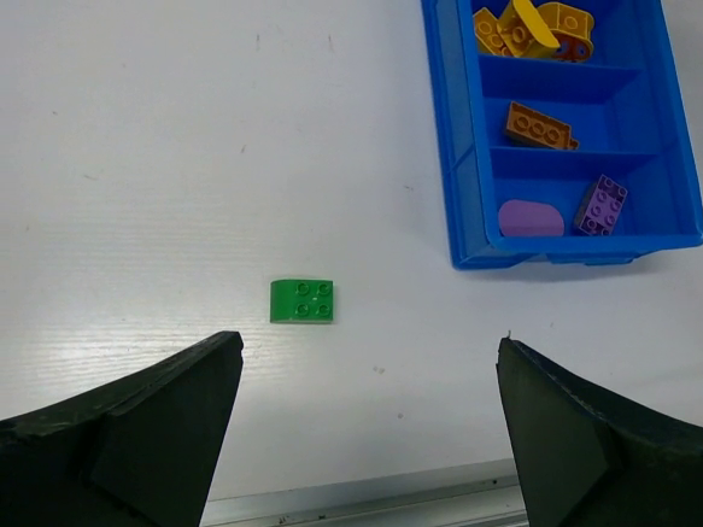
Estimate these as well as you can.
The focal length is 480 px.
Should I advise someone starting from the brown lego at <532, 127> to search to the right in the image for the green lego at <298, 300>?
No.
If something is placed just left of the green lego at <298, 300> in the picture, is it on the side of the green lego at <298, 300> that faces the brown lego at <532, 127>?
No.
